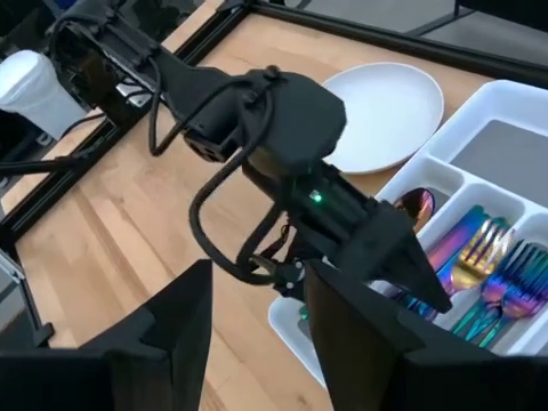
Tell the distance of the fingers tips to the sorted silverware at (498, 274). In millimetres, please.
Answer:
Approximately 346 mm
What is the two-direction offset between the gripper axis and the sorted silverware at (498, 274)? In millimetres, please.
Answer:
247 mm right; 125 mm down
